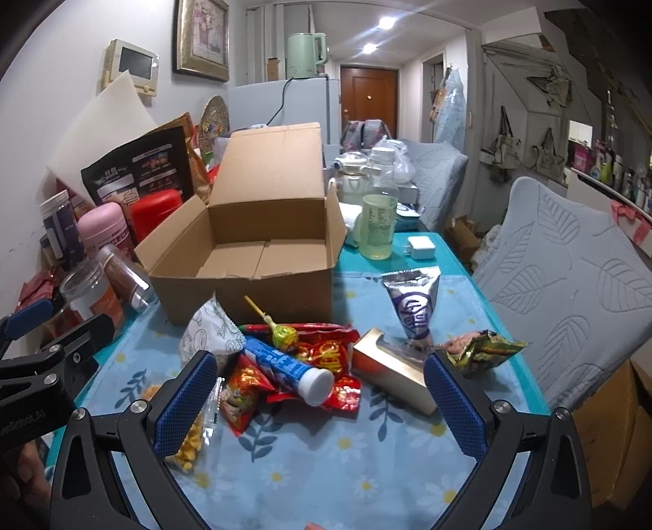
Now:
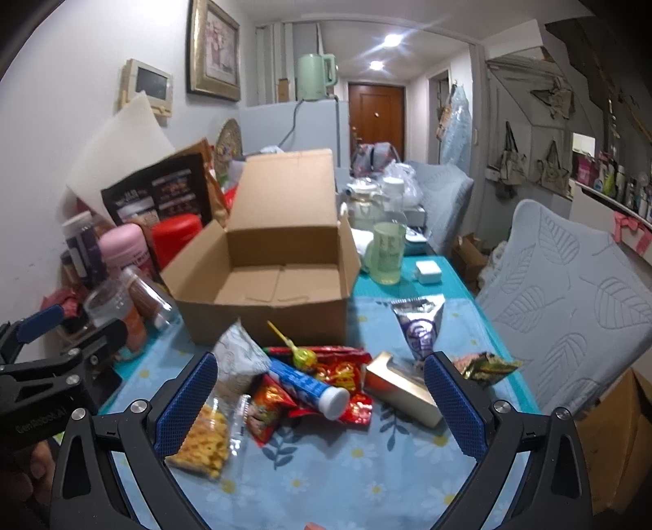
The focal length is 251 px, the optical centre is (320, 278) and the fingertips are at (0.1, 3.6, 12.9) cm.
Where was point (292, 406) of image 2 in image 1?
[270, 390]
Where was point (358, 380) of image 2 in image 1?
[345, 361]
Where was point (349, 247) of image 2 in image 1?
[335, 218]
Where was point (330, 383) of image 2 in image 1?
[312, 364]
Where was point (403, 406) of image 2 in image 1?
[396, 390]
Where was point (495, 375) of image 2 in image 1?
[497, 355]
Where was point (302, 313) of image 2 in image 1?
[282, 285]
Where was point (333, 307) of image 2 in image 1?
[318, 280]
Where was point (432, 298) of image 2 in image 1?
[427, 270]
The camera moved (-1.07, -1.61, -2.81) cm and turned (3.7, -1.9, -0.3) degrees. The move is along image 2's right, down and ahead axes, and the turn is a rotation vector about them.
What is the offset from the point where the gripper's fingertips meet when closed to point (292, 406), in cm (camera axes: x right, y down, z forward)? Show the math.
Same point in image 1: (270, 390)
Lens distortion: too large to triangulate
Depth by eye ~ 23.0 cm
Right of the camera ~ -2.8 cm
Down from the camera ~ 13.0 cm
Offset = (right, down, depth) - fingertips = (-2.8, 13.0, 23.0) - (0.1, 3.6, 12.9) = (-2.9, 9.4, 10.1) cm
If I closed now, would that point be between the fingertips? no
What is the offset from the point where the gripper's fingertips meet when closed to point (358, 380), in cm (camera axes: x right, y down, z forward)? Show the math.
Same point in image 1: (345, 361)
Lens distortion: small
With the camera's turn undone = (345, 361) rotated by (-3.7, 1.9, 0.3) degrees = (354, 380)
Parallax in x = 354 - 358 = -4 px, too small to triangulate
Depth by eye ~ 26.4 cm
Right of the camera ~ 4.3 cm
Down from the camera ~ 11.5 cm
Offset = (right, down, depth) - fingertips = (4.3, 11.5, 26.4) - (0.1, 3.6, 12.9) = (4.2, 7.9, 13.5) cm
If I closed now, would that point be between the fingertips? no
